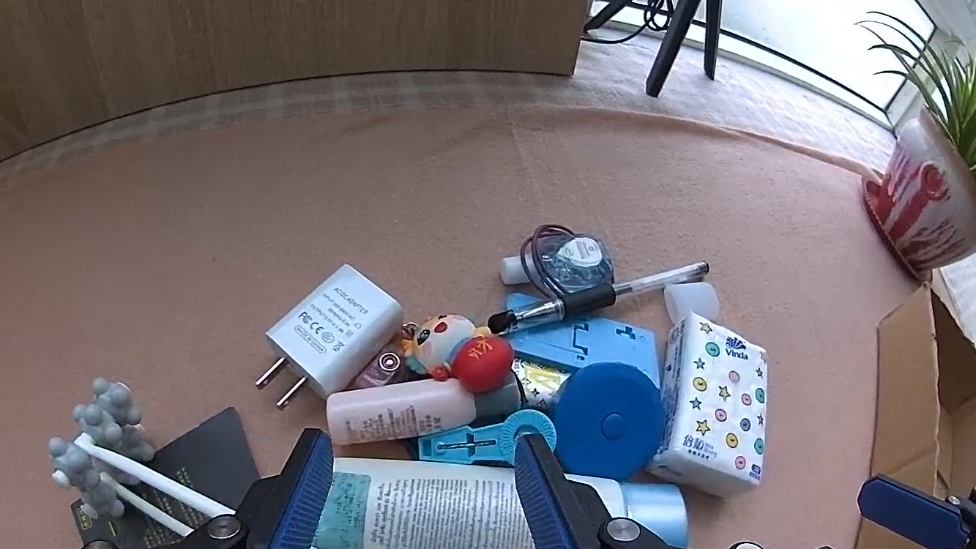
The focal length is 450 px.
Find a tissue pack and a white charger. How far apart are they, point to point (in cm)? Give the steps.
Tissue pack: at (715, 375), depth ~ 16.7 cm
White charger: at (337, 329), depth ~ 17.3 cm
Gap across the image ~ 16.3 cm
Depth gap = 17.3 - 16.7 = 0.6 cm
Straight-line distance = sqrt(gap across the image**2 + depth gap**2) = sqrt(16.3**2 + 0.6**2) = 16.3 cm
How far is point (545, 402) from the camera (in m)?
0.176
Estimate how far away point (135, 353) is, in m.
0.184
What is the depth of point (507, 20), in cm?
28.0
